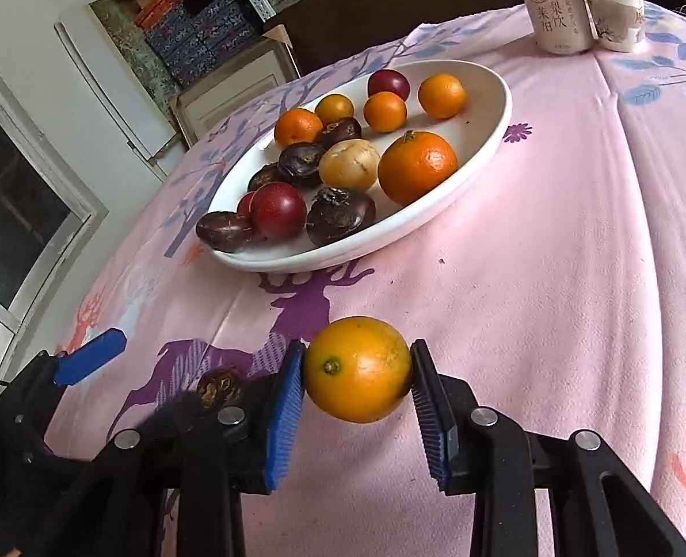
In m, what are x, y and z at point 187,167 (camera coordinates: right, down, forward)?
(-0.273, -0.190, 0.557)

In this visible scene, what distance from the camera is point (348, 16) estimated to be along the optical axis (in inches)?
36.20

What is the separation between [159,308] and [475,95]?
333 millimetres

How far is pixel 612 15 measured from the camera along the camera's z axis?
18.0cm

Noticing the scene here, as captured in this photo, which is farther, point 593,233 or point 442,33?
point 442,33

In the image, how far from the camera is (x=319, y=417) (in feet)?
0.525

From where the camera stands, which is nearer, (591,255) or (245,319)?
(591,255)

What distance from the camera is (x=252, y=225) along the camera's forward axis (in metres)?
0.236

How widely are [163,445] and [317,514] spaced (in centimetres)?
8.9

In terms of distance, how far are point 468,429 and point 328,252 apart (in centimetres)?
11.4

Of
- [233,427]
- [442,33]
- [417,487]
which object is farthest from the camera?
[442,33]

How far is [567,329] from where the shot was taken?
0.123m

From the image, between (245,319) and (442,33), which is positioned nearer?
(245,319)

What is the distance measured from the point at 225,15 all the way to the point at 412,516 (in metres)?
1.555

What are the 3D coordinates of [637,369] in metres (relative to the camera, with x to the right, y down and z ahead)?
(0.109, 0.036, 0.095)

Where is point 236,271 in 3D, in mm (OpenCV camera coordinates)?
(-84, -5, 272)

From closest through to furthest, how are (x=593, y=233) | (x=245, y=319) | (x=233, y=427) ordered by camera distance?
1. (x=233, y=427)
2. (x=593, y=233)
3. (x=245, y=319)

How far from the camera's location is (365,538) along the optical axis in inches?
4.41

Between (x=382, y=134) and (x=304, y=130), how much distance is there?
70 mm

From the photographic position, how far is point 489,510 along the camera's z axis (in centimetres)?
4.8

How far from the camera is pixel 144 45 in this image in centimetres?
118.2

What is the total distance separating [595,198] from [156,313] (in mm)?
353

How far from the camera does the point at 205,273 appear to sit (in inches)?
11.65
